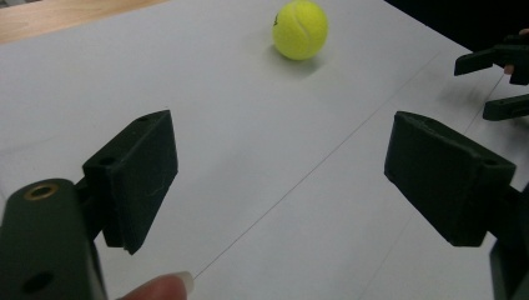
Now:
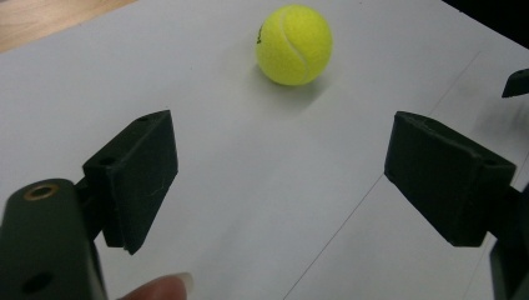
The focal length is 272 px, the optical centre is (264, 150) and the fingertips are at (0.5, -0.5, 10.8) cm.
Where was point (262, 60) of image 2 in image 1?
[277, 37]
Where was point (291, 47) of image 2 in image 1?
[300, 25]
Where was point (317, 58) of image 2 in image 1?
[318, 35]
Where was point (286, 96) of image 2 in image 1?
[293, 68]
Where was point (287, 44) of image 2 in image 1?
[297, 24]
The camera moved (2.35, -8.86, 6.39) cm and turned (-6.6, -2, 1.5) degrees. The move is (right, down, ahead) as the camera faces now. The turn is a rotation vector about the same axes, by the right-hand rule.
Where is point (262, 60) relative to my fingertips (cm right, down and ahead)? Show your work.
Same point in image 1: (277, 37)
Lens distortion: small
Without the rotation = (277, 37) rotated by (6.6, 2, -1.5) degrees = (284, -3)
Parallax in y = -3 - 60 = -63 px
Pixels from centre = -3 - 150 = -153 px
Depth = (focal length * move down - pixels from centre * move ahead) / parallax = (272 * (-8.86) - (-153) * 6.39) / (-63) = (-2409.92 - (-977.67)) / (-63) = -1432.25 / (-63) = 22.7 cm
Right of the camera = (x - centre x) * depth / focal length = (262 - 264) * 22.7 / 272 = -0.2 cm
Down from the camera = (y - centre y) * depth / focal length = (60 - 150) * 22.7 / 272 = -7.5 cm
Offset = (right, down, depth) - fingertips = (-0.2, -7.5, 22.7) - (0.5, -0.5, 10.8) = (-0.7, -7.0, 11.9) cm
Would closing now pinch that exact spot? no
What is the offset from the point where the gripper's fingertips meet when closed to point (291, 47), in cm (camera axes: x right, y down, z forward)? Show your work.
Same point in image 1: (300, 25)
Lens distortion: small
Without the rotation = (300, 25) rotated by (6.6, 2, -1.5) degrees = (308, -17)
Parallax in y = -17 - 47 = -64 px
Pixels from centre = -17 - 150 = -167 px
Depth = (focal length * move down - pixels from centre * move ahead) / parallax = (272 * (-8.86) - (-167) * 6.39) / (-64) = (-2409.92 - (-1067.13)) / (-64) = -1342.79 / (-64) = 21.0 cm
Right of the camera = (x - centre x) * depth / focal length = (291 - 264) * 21.0 / 272 = 2.1 cm
Down from the camera = (y - centre y) * depth / focal length = (47 - 150) * 21.0 / 272 = -8.0 cm
Offset = (right, down, depth) - fingertips = (2.1, -8.0, 21.0) - (0.5, -0.5, 10.8) = (1.6, -7.5, 10.2) cm
Would closing now pinch that exact spot? no
